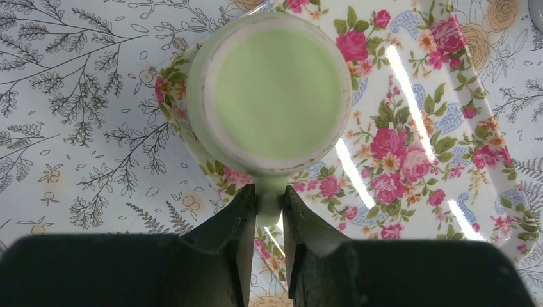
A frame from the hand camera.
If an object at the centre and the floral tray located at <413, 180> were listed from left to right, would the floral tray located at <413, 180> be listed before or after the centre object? after
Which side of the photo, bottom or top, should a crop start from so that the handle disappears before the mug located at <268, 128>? bottom
